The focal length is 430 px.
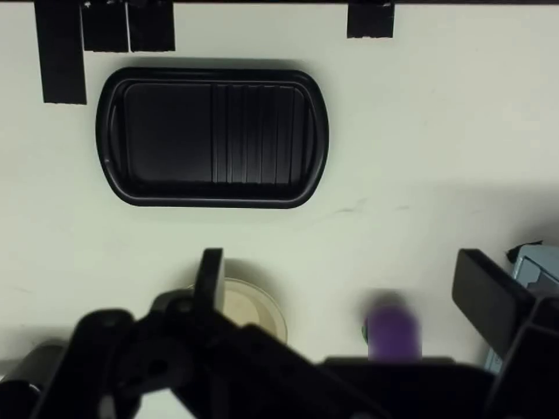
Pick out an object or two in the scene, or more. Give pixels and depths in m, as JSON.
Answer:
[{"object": "plate", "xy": [253, 309], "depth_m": 0.566}]

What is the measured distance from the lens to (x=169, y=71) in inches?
18.57

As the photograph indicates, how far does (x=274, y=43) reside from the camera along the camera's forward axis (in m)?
0.476

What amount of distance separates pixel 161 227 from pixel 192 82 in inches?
7.12

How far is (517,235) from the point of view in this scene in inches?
21.71

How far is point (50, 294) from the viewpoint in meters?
0.551

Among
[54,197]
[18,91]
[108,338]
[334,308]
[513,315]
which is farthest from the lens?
[334,308]

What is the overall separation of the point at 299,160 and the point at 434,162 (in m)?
0.161

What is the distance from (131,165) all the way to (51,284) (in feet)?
0.656

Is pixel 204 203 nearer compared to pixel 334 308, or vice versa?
pixel 204 203

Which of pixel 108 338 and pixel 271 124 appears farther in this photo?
pixel 271 124

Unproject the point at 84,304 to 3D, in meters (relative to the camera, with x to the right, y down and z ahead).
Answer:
(-0.261, 0.127, 0.557)

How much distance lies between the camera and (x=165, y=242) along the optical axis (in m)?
0.536

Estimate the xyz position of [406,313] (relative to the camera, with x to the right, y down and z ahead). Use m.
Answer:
(0.154, 0.127, 0.532)

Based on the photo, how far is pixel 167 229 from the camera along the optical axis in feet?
1.745

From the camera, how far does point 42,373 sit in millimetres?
508

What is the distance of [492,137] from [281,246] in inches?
11.01

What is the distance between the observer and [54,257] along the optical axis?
537 millimetres
